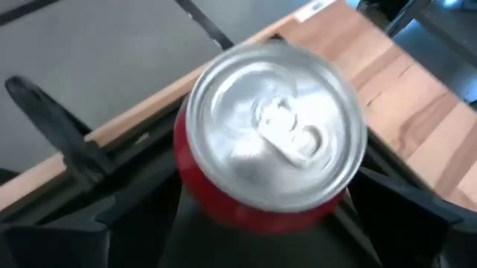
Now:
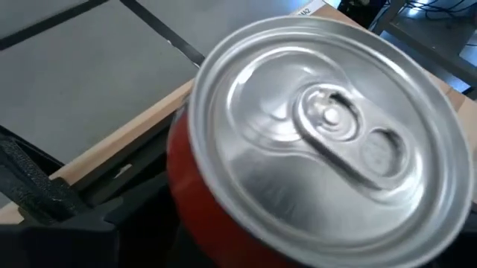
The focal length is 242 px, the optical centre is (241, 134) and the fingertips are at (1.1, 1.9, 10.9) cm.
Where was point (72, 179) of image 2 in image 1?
[102, 142]
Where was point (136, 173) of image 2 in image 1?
[151, 143]
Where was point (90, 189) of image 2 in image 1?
[116, 151]
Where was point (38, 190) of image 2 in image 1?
[77, 148]
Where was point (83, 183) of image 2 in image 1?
[110, 146]
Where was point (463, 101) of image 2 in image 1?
[455, 106]
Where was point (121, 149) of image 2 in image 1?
[141, 121]
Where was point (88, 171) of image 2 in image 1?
[114, 137]
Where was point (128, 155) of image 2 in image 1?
[148, 126]
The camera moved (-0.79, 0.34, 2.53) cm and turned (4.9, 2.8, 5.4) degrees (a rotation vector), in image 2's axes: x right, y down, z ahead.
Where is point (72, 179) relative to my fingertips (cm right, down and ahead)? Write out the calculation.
Same point in image 1: (102, 142)
Lens distortion: small
Without the rotation = (102, 142) rotated by (-4.9, -2.8, -5.4) degrees = (87, 178)
Disparity in x = 87 − 72 = 15 px
Pixels from centre = 87 − 241 = -154 px
Depth = (focal length × move right − pixels from centre × move ahead) / disparity = (242 × (-0.79) − (-154) × 2.53) / 15 = (-191.18 − (-389.62)) / 15 = 198.44 / 15 = 13.2 cm
Right of the camera = (x − centre x) × depth / focal length = (72 − 241) × 13.2 / 242 = -9.2 cm
Down from the camera = (y − centre y) × depth / focal length = (179 − 134) × 13.2 / 242 = 2.5 cm
Offset = (right, down, depth) − fingertips = (-9.2, 2.5, 13.2) − (1.1, 1.9, 10.9) = (-10.3, 0.6, 2.3) cm
If I closed now, would that point be between the fingertips? no
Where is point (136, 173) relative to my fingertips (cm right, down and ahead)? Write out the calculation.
Same point in image 1: (151, 143)
Lens distortion: small
Without the rotation = (151, 143) rotated by (-4.9, -2.8, -5.4) degrees = (139, 173)
Disparity in x = 139 − 136 = 3 px, too small to triangulate
Depth by eye ≈ 14.1 cm
Right of the camera = (x − centre x) × depth / focal length = (136 − 241) × 14.1 / 242 = -6.1 cm
Down from the camera = (y − centre y) × depth / focal length = (173 − 134) × 14.1 / 242 = 2.3 cm
Offset = (right, down, depth) − fingertips = (-6.1, 2.3, 14.1) − (1.1, 1.9, 10.9) = (-7.2, 0.4, 3.2) cm
If I closed now, would that point be between the fingertips? no
